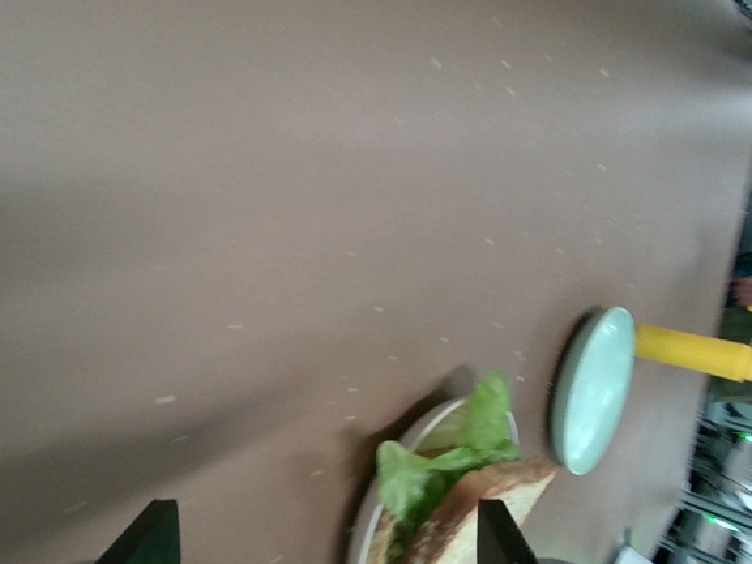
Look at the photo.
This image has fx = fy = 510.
1. Up or down, going by the wrist camera, to point the end effector at the sandwich at [462, 522]? Answer in a sentence.
Camera frame says down.
2. The sandwich at [462, 522] is on the left or the right of the end effector? Answer in a sentence.
For the sandwich at [462, 522], it's right.
3. How far forward must the end effector still travel before its fingertips draw even with the sandwich at [462, 522], in m? Tell me briefly.
About 0.118 m along the axis.
